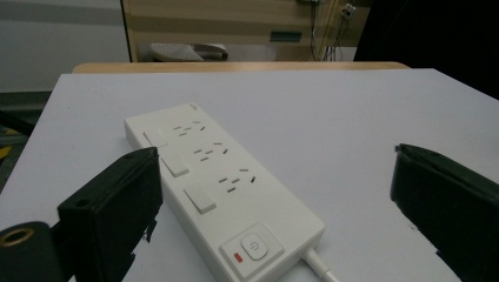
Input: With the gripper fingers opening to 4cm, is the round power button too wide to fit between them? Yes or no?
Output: No.
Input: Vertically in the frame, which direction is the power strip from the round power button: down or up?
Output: up
